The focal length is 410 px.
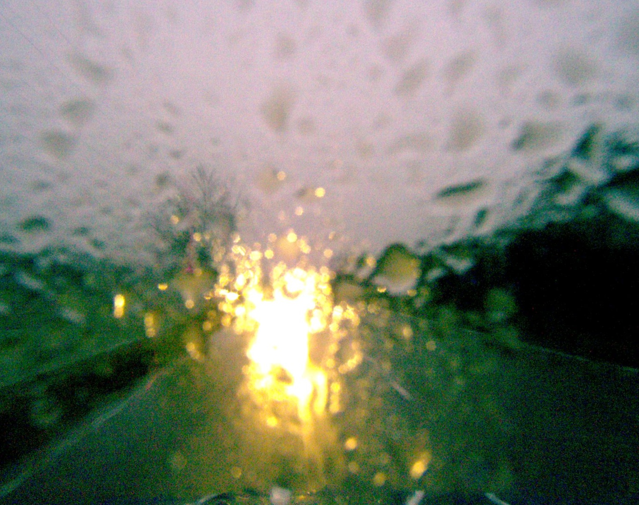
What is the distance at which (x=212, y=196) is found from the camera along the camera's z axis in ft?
101

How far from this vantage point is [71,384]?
6.55 meters

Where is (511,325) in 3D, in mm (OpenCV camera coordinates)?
(7673, 3013, 17024)

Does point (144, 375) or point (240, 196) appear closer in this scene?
point (144, 375)

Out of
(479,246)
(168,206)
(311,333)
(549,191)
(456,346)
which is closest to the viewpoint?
(456,346)

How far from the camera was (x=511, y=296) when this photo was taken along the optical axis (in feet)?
63.1

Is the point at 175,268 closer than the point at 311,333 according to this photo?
No

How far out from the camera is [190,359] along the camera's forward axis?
356 inches

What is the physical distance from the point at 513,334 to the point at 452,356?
4900 mm

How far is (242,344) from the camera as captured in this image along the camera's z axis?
435 inches

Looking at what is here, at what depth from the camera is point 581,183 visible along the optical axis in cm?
1708

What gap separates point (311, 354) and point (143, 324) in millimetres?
45743

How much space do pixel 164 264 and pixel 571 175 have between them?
26.0 meters

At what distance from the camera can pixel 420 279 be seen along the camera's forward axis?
3016 centimetres

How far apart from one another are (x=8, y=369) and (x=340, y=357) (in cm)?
2527

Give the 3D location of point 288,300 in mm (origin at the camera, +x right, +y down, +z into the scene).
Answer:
(-1652, 2401, 19804)

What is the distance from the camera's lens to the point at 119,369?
747 cm

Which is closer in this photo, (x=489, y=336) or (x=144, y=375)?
(x=144, y=375)

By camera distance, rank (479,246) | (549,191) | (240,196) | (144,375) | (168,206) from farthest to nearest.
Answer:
(240,196)
(168,206)
(479,246)
(549,191)
(144,375)

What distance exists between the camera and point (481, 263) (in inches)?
959

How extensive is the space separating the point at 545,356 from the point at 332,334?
19.6 feet

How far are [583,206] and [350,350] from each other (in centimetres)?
1091

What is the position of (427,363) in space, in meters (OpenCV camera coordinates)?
(2.15, 2.28, 8.30)
